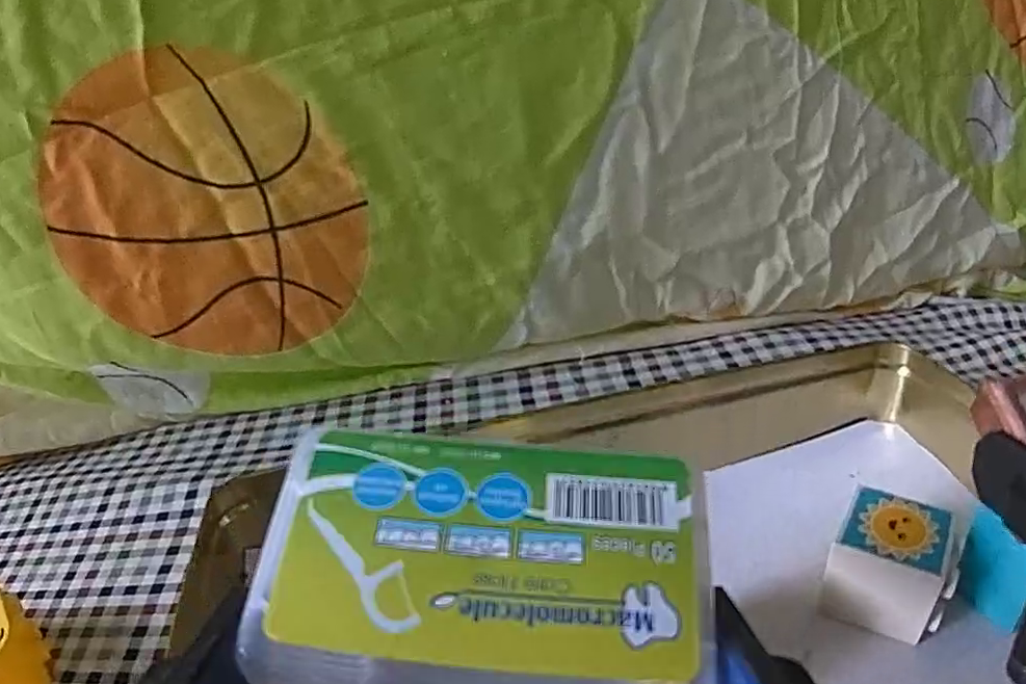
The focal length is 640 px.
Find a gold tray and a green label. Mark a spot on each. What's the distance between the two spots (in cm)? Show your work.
Gold tray: pixel (900, 379), depth: about 23.4 cm
Green label: pixel (484, 577), depth: about 10.0 cm
Difference in the image plane: about 19.1 cm
Depth difference = 23.4 - 10.0 = 13.4 cm
Total distance = sqrt(difference in the image plane^2 + depth difference^2) = sqrt(19.1^2 + 13.4^2) = 23.3 cm
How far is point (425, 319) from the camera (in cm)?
31.2
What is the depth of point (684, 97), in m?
0.270
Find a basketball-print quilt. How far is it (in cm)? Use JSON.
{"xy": [391, 31], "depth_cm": 23.5}
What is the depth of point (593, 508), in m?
0.108
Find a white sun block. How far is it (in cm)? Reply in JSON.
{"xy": [895, 561], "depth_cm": 15.3}
